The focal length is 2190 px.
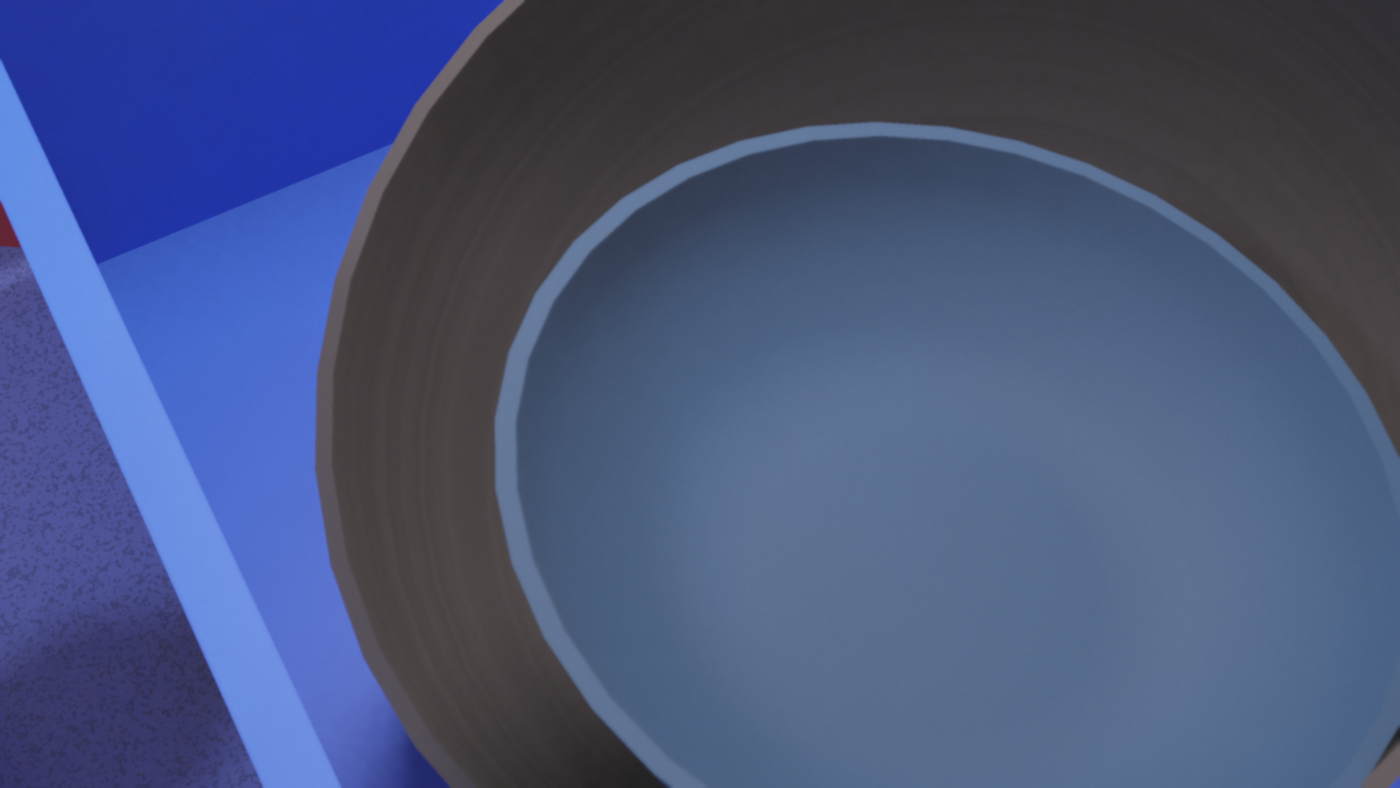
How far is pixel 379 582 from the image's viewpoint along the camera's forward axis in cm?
35.8

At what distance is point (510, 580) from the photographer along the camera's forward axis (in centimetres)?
38.8

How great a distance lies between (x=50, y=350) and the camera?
0.56m

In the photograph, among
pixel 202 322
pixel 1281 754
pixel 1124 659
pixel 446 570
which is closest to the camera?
pixel 1281 754

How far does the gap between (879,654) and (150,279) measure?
30.0 centimetres

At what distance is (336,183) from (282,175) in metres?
0.01

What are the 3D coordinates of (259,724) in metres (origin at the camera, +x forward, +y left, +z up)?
(0.267, 0.054, -0.040)

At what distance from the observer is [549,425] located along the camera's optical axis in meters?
0.33

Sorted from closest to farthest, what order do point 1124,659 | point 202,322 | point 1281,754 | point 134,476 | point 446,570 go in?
point 134,476
point 1281,754
point 1124,659
point 446,570
point 202,322

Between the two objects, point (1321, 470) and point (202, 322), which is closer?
point (1321, 470)

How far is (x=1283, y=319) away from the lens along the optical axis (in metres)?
0.35

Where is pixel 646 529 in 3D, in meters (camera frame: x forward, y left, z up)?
(0.337, 0.008, -0.021)

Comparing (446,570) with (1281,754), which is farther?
(446,570)

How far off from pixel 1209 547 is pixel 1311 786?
0.06m

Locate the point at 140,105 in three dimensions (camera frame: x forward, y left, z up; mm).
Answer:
(536, 137, 71)

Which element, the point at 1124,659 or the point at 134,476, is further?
the point at 1124,659

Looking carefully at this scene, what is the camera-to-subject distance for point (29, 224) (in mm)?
309

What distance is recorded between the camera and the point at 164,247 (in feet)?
1.89

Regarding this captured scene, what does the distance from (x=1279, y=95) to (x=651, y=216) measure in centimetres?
11.7

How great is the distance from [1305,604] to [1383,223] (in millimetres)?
73

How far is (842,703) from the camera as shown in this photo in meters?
0.33

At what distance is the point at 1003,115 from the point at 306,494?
21.1cm

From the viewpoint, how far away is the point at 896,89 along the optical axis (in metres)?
0.41
